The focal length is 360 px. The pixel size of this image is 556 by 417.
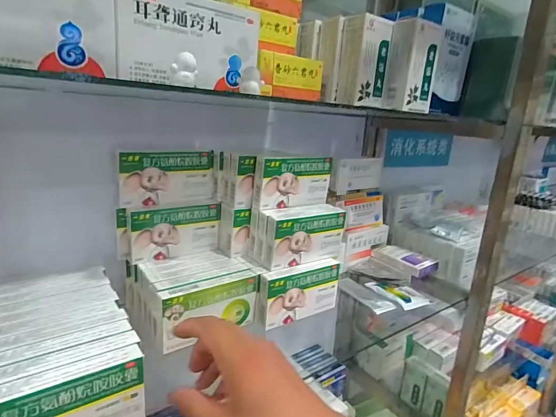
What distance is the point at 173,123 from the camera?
0.52m

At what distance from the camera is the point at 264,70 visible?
453 mm

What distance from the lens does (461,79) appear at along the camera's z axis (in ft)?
2.01

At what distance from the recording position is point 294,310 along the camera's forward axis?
0.52 m

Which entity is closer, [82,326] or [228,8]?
[82,326]

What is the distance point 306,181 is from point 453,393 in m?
0.50

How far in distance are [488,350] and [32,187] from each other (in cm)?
101.7

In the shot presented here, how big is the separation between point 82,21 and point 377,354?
836 millimetres

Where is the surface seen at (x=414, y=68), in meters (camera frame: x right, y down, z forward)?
(0.190, -0.195, 0.503)

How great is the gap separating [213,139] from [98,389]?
36.8 centimetres

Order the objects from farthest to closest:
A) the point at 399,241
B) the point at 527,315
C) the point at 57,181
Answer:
the point at 527,315
the point at 399,241
the point at 57,181

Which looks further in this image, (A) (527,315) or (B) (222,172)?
(A) (527,315)

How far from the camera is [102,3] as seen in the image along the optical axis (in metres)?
0.33

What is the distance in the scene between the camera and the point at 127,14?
342 millimetres

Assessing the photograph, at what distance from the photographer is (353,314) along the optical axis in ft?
2.88

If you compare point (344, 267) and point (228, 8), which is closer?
point (228, 8)

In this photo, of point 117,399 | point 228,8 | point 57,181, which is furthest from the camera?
point 57,181

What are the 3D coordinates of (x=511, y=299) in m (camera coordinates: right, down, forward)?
(0.726, 0.281, 1.119)

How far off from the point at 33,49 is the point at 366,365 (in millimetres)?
869

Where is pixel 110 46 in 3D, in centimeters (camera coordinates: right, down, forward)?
(-15.6, -15.1, 33.8)

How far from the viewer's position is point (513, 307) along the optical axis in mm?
1074

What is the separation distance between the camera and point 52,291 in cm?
41.1

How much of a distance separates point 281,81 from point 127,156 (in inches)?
8.68
